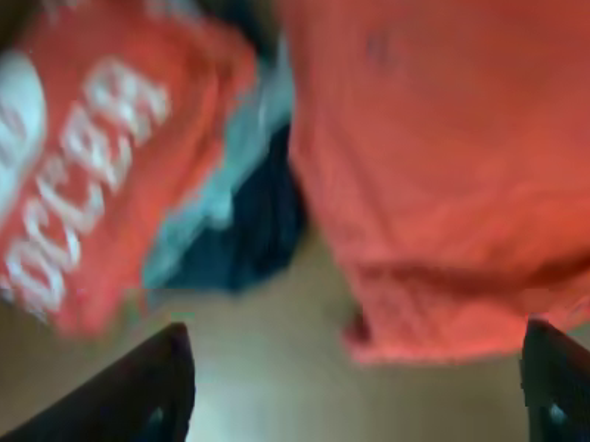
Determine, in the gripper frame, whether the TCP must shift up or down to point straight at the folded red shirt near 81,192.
Down
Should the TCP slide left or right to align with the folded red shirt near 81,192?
Left
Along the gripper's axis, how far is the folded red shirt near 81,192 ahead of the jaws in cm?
Around 23.2 centimetres
